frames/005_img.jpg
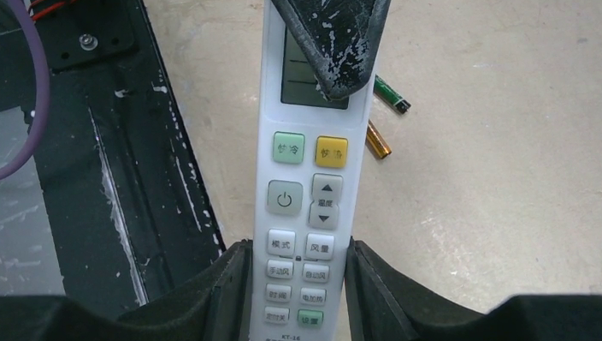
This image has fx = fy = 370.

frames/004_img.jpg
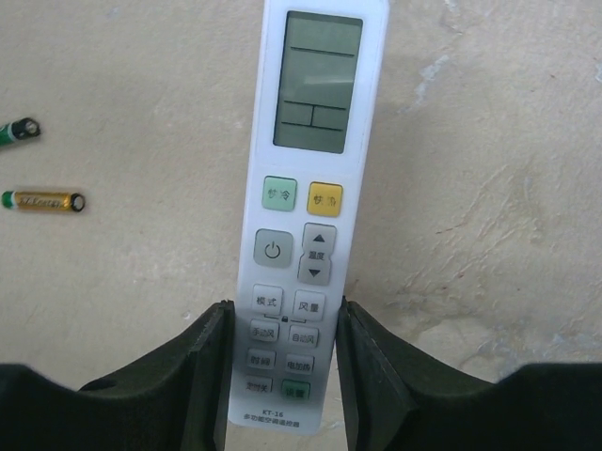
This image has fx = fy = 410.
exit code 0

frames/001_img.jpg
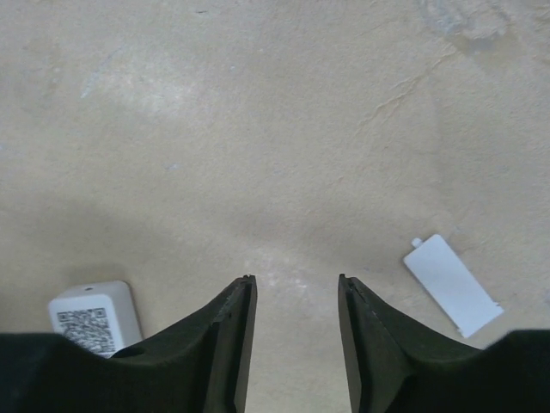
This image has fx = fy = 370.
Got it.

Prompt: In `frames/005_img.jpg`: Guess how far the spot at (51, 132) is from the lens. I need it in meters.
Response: 0.287 metres

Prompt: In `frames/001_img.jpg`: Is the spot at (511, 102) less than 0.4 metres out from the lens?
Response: Yes

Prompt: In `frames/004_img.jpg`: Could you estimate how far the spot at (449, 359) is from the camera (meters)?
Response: 0.194 metres

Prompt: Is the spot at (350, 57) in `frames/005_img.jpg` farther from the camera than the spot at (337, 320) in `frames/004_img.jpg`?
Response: No

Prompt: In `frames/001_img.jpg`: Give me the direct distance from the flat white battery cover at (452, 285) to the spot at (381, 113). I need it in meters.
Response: 0.101 metres

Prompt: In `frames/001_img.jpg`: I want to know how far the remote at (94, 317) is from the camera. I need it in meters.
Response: 0.197 metres

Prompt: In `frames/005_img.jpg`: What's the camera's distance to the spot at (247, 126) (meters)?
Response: 0.304 metres

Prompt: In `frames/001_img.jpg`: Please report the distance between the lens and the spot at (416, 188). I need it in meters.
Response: 0.190 metres

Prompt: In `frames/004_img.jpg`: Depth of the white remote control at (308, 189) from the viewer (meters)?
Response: 0.123 metres

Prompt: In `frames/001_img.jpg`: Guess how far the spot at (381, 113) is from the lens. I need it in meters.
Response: 0.184 metres

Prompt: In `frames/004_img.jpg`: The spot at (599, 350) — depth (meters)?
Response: 0.183 metres

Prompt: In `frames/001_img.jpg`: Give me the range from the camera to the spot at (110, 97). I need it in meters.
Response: 0.195 metres

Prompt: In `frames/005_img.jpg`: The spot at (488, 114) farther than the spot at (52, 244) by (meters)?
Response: 0.051 metres

